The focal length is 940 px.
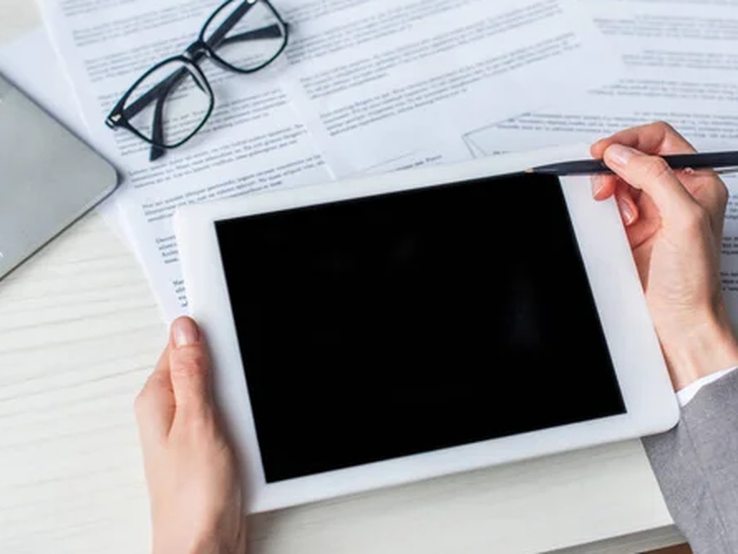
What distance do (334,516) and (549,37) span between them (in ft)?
1.43

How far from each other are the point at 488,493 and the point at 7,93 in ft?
1.51

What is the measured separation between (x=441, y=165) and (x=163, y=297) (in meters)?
0.22

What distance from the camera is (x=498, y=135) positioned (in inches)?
29.1

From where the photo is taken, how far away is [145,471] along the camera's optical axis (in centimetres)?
62

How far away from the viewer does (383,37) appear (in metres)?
0.78

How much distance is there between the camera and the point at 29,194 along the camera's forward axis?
68 cm

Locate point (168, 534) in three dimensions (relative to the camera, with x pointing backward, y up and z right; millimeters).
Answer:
(-581, -158, -123)

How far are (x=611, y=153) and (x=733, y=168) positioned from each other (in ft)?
0.35

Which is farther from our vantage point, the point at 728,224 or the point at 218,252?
the point at 728,224

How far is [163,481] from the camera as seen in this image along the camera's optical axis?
1.95 ft

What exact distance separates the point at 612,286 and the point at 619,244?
0.10 feet

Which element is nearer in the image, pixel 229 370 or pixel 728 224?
pixel 229 370

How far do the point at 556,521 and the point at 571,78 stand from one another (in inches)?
14.2

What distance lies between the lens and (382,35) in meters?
0.78

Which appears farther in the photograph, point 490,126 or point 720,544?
point 490,126

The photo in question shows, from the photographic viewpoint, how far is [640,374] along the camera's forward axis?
2.00ft

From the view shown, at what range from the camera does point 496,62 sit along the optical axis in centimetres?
77

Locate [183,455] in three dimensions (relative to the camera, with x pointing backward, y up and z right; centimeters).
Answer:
(-57, -11, -11)

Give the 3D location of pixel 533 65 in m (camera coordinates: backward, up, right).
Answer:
(-0.77, 0.17, 0.14)

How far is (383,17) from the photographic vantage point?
79 centimetres
